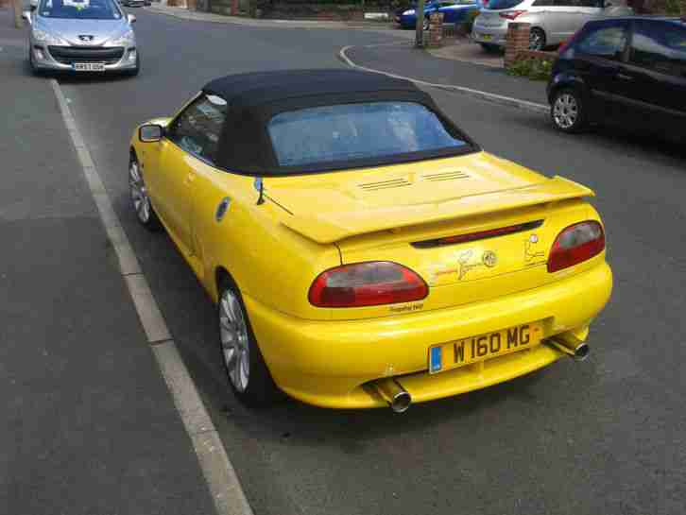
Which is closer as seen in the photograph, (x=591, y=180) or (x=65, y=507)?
(x=65, y=507)

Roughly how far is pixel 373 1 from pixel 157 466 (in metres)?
37.5

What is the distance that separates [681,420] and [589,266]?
2.73 feet

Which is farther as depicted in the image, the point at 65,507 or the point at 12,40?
the point at 12,40

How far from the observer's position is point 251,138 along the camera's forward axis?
408 centimetres

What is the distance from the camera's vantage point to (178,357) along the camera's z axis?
4258 millimetres

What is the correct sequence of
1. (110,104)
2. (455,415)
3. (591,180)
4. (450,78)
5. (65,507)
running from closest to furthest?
(65,507) → (455,415) → (591,180) → (110,104) → (450,78)

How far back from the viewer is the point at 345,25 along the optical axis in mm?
34000

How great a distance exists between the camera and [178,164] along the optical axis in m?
4.85

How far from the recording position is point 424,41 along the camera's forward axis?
2264 cm

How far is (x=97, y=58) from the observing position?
48.1ft

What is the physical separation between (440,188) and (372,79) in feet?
3.98

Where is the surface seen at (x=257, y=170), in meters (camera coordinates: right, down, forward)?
(-0.45, -0.45, 3.96)

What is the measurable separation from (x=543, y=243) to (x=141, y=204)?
403 cm

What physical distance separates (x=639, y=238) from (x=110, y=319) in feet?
13.6

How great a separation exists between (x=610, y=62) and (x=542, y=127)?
1.58m

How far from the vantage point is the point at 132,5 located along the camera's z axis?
57531 mm

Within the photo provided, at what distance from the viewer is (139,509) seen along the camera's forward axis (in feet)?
9.86

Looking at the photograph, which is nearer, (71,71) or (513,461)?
(513,461)

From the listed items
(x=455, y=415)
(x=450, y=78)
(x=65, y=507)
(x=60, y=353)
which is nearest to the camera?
(x=65, y=507)

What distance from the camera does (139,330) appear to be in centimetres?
462

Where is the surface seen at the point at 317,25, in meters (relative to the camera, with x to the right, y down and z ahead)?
(-1.13, -10.03, 32.97)

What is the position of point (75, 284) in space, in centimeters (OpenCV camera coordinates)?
(-187, 19, 532)
